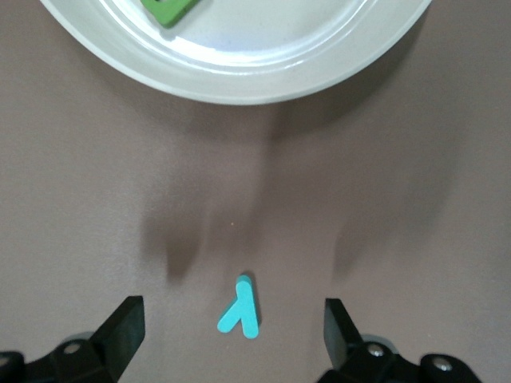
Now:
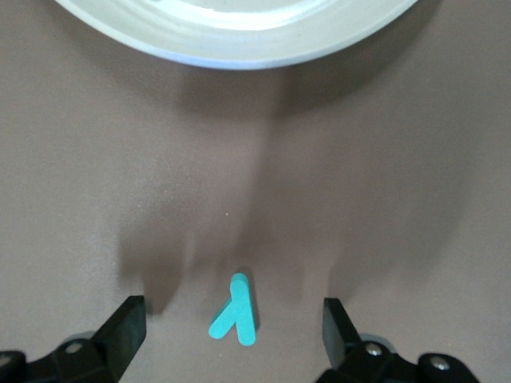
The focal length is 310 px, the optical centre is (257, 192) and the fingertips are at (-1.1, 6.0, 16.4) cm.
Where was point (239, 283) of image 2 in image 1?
[243, 284]
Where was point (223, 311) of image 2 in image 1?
[230, 308]
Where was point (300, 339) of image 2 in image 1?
[301, 332]
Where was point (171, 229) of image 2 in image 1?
[183, 237]
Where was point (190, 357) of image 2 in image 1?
[200, 348]
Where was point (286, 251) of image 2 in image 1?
[285, 255]
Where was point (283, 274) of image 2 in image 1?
[283, 275]
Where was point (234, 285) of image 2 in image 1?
[239, 285]
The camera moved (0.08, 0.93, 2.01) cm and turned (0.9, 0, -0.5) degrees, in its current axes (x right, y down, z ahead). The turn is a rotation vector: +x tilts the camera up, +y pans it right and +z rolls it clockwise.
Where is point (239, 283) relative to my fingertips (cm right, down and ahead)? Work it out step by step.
In image 1: (243, 284)
Lens distortion: small
With the camera's turn undone = (243, 284) rotated by (-0.9, 0, 0.5) degrees = (242, 289)
Parallax in y = 289 − 283 = 6 px, too small to triangulate
Depth ≈ 14.7 cm
Right of the camera = (x − centre x) × depth ÷ focal length = (239 − 257) × 14.7 ÷ 310 = -0.9 cm
Down from the camera = (y − centre y) × depth ÷ focal length = (283 − 192) × 14.7 ÷ 310 = 4.3 cm
From the fingertips = (right, down, depth) − fingertips = (-0.9, 4.3, 14.7) − (-1.1, 6.0, 16.4) = (0.2, -1.7, -1.7) cm
Between the fingers? no
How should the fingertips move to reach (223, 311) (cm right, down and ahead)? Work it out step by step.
In image 1: (230, 308)
Lens distortion: small
With the camera's turn undone = (230, 308) rotated by (-0.9, 0, 0.5) degrees = (229, 313)
Parallax in x = 229 − 223 = 6 px, too small to triangulate
Depth ≈ 14.9 cm
Right of the camera = (x − centre x) × depth ÷ focal length = (223 − 257) × 14.9 ÷ 310 = -1.6 cm
Down from the camera = (y − centre y) × depth ÷ focal length = (311 − 192) × 14.9 ÷ 310 = 5.7 cm
From the fingertips = (right, down, depth) − fingertips = (-1.6, 5.7, 14.9) − (-1.1, 6.0, 16.4) = (-0.5, -0.3, -1.5) cm
Between the fingers? yes
